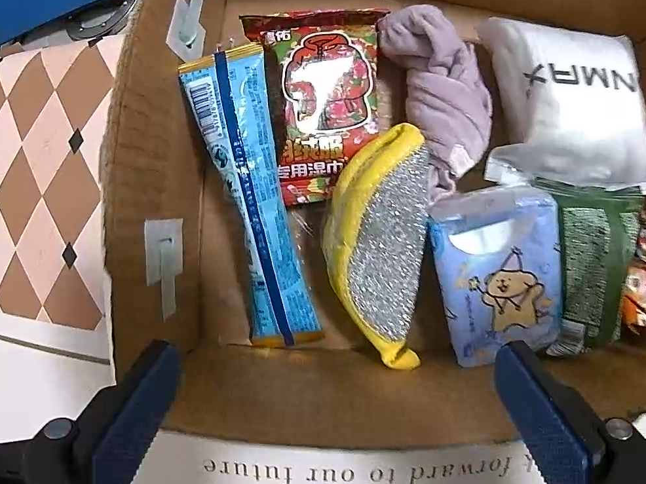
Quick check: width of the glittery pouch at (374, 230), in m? approx. 0.052 m
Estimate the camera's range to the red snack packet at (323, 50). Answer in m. approx. 0.204 m
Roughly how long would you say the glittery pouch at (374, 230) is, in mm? approx. 107 mm
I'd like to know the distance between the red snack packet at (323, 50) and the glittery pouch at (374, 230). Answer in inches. approx. 4.0 in
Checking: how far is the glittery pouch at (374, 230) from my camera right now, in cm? approx. 19.2 cm
